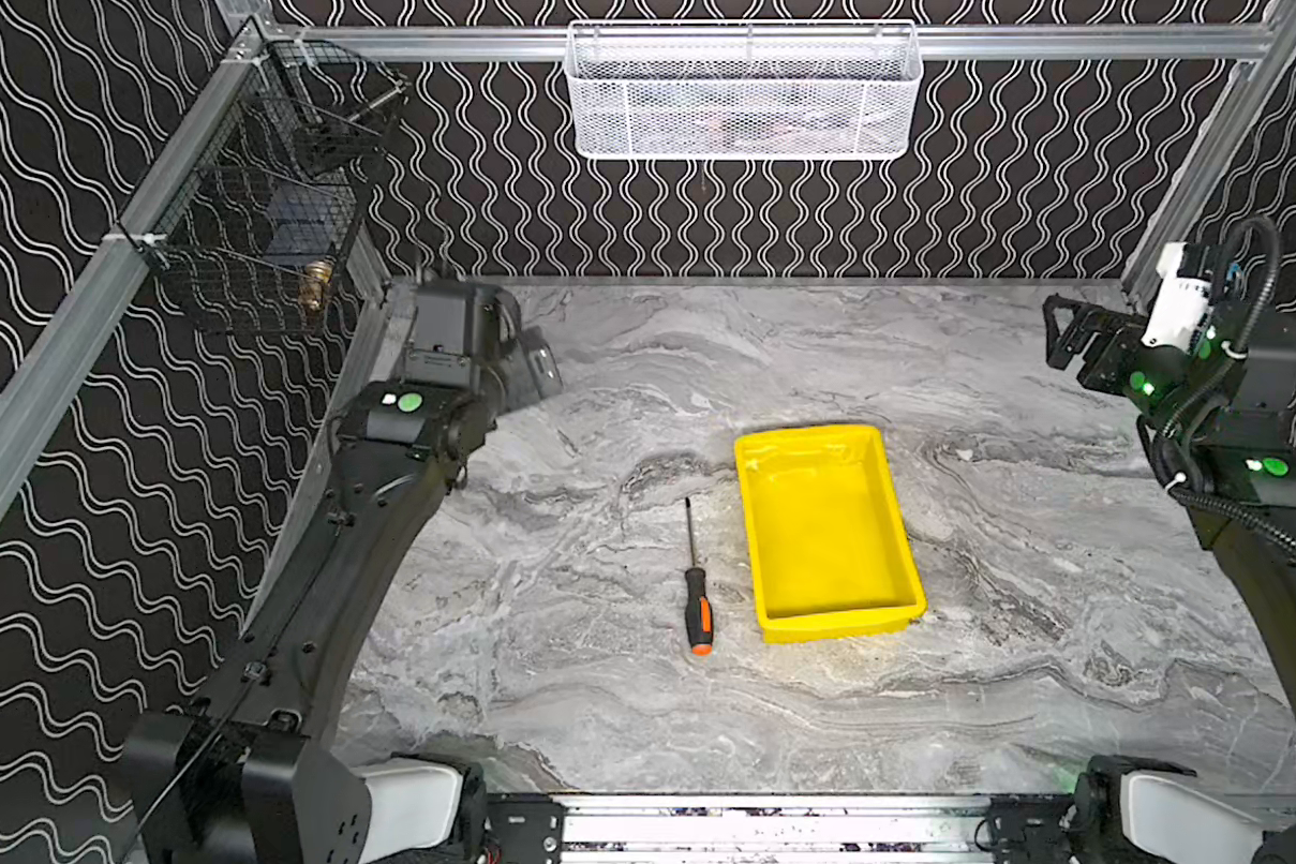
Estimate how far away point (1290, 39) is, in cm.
92.9
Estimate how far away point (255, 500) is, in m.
0.962
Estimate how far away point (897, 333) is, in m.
1.171
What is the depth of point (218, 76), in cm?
87.8
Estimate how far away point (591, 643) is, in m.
0.883
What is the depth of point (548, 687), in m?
0.859
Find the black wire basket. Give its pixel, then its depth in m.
(258, 226), 0.958 m
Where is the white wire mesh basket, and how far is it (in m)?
(769, 91), 0.616 m
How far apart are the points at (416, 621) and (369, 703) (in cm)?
9.4
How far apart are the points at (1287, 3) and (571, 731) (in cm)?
112.4
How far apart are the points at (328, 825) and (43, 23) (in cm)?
66.4
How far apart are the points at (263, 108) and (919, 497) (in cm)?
94.5
